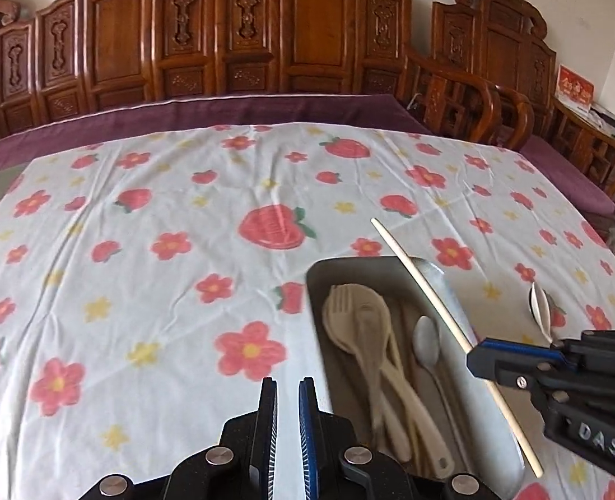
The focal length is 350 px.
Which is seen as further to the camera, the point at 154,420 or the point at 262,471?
the point at 154,420

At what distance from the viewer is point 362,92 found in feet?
3.871

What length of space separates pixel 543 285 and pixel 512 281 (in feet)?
0.186

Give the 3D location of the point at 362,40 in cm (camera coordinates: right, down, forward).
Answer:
(20.4, -77.0, 108.0)

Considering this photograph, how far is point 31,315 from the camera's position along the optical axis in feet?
0.848

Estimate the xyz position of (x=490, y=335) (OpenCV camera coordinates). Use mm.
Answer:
(182, 77, 298)

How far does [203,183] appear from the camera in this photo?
440 millimetres

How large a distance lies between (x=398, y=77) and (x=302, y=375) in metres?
1.236

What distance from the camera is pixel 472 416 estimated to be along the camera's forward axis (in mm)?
220

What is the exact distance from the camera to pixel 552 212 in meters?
0.522

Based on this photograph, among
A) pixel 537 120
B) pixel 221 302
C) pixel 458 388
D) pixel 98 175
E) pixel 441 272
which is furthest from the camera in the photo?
pixel 537 120

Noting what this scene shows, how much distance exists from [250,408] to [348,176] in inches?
13.85

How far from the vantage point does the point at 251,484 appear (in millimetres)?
65

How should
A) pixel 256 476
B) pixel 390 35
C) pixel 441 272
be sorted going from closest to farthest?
pixel 256 476 → pixel 441 272 → pixel 390 35

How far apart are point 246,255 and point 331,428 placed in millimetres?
270

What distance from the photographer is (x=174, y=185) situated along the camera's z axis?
17.08 inches

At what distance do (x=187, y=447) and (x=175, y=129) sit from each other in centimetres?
84.2

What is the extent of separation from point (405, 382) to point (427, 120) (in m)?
1.000

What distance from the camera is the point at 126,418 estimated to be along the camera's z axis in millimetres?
206

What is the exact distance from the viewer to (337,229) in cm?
38.9

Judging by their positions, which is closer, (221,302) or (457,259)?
(221,302)

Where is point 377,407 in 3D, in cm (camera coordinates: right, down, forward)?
(5.4, 11.6, 23.4)
